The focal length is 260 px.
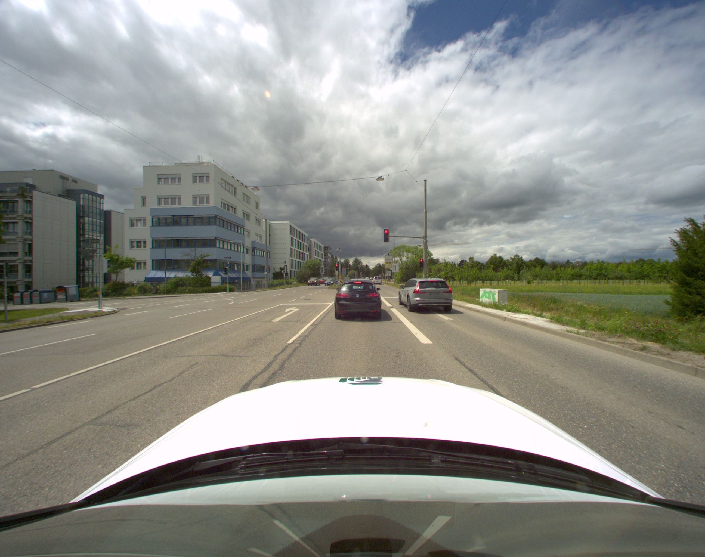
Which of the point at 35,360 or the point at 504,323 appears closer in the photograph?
the point at 35,360

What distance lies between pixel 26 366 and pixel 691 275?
24088 millimetres

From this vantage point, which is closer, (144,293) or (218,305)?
(218,305)

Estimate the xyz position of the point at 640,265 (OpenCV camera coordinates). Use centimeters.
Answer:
(6436, -250, 5997)

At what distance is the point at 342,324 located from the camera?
8679 millimetres

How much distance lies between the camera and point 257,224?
6258 cm

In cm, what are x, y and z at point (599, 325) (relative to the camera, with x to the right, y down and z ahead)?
(593, 117, 646)

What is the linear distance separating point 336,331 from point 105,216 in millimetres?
74572

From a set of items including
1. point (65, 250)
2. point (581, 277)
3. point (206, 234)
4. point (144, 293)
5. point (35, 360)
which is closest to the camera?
point (35, 360)

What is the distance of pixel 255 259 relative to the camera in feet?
193

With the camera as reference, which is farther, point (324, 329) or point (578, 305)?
point (578, 305)

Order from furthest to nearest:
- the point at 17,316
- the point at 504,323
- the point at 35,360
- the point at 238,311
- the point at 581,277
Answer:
the point at 581,277, the point at 17,316, the point at 238,311, the point at 504,323, the point at 35,360

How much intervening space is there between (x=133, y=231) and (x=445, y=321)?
56.0 metres

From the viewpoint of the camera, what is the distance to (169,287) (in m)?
34.0

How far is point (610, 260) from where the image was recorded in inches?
2460

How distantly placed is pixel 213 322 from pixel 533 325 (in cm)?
1028

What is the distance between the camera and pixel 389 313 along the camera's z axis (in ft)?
36.1

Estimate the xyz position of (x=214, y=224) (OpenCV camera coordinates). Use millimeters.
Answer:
(-23784, -8544, 43792)

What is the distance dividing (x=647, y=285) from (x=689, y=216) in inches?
1718

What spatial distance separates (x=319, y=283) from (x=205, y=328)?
146 ft

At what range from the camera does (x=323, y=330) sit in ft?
24.8

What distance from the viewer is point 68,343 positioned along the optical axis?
22.2 ft

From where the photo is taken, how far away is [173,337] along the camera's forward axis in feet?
22.7
